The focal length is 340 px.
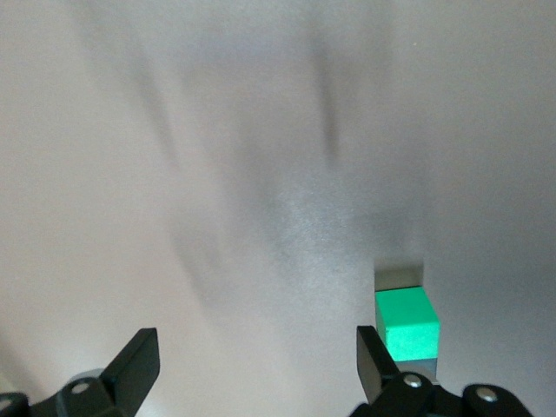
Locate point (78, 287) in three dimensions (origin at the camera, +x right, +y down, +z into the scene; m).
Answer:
(-0.150, 0.058, 0.248)

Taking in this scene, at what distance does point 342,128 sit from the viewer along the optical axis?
0.192m

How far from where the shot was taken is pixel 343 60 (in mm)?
175

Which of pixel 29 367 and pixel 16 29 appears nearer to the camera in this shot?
pixel 16 29

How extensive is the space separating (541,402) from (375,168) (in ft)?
0.974

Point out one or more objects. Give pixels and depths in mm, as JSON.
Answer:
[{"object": "green cube", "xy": [407, 324], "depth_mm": 210}]

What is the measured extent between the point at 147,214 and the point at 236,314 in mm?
104

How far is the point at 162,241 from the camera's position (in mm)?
229

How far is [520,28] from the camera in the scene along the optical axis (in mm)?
168

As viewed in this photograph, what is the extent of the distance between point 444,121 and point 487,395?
0.145 meters

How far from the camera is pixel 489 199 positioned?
0.213 metres

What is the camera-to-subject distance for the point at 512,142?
0.196 metres

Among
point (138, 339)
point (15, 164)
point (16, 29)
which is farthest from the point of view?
point (15, 164)

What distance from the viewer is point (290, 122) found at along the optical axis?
190mm

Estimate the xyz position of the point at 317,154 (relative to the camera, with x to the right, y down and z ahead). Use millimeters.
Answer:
(22, -33, 199)

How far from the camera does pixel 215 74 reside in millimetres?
179

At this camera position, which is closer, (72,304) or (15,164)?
(15,164)

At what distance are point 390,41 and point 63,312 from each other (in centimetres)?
29.4
